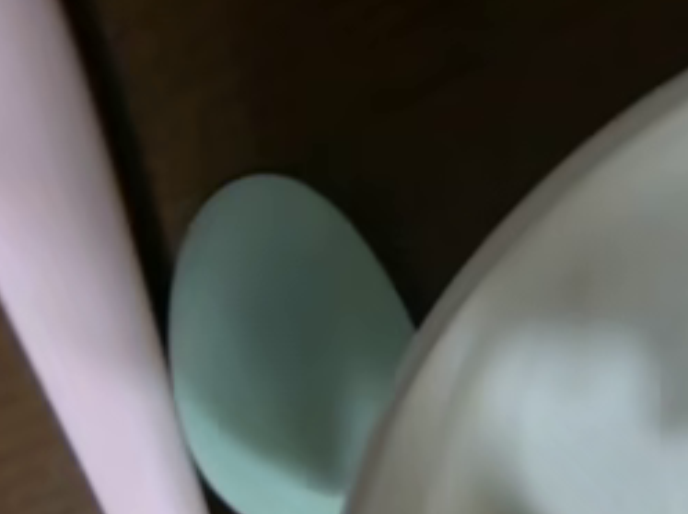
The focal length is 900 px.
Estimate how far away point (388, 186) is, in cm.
11.2
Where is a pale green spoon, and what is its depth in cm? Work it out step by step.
Position in the image: (291, 321)
Endpoints: (223, 497), (328, 203)
Apparent span = √((328 - 223)² + (497 - 203)²) = 312 px
Physical span ≈ 4.3 cm
Depth = focal length · physical span / apparent span = 900 · 4.3 / 312 = 12.4 cm
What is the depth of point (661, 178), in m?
0.098
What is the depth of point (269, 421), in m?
0.122
